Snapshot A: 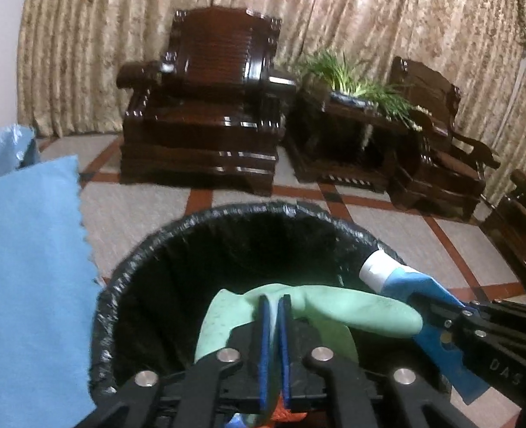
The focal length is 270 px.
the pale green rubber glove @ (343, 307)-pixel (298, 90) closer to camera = the pale green rubber glove @ (343, 307)
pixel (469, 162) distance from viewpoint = 1.54 m
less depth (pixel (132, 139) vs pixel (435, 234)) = pixel (132, 139)
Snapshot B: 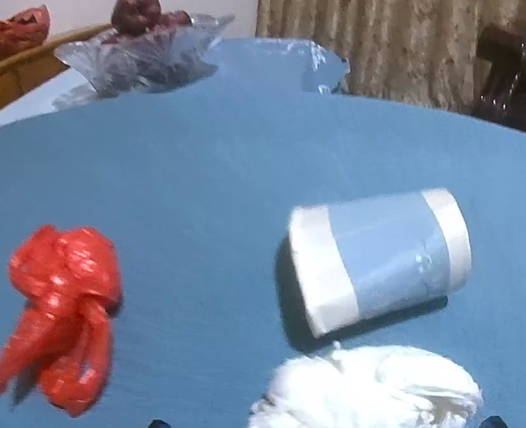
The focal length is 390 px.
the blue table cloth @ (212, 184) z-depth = 0.27 m
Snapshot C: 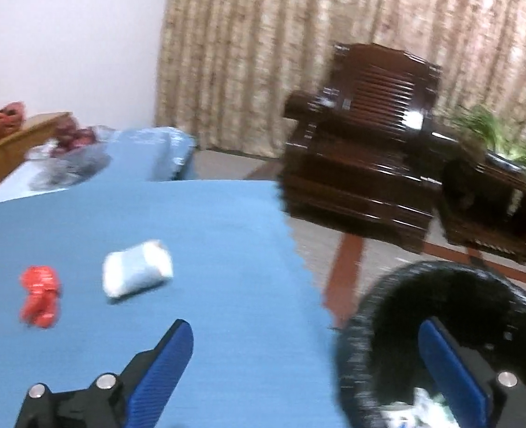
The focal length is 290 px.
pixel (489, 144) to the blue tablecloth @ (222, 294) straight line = 1.64 m
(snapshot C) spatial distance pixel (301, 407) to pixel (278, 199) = 0.39 m
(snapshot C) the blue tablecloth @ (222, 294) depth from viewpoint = 0.34 m
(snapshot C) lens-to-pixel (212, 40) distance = 2.00 m
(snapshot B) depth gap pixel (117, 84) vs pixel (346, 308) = 0.37 m
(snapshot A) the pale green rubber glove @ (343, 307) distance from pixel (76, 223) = 0.36 m
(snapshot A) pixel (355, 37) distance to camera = 1.54 m
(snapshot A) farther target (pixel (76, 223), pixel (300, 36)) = pixel (300, 36)
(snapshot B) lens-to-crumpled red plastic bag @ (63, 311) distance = 0.15 m
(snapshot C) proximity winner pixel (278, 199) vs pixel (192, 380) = pixel (192, 380)
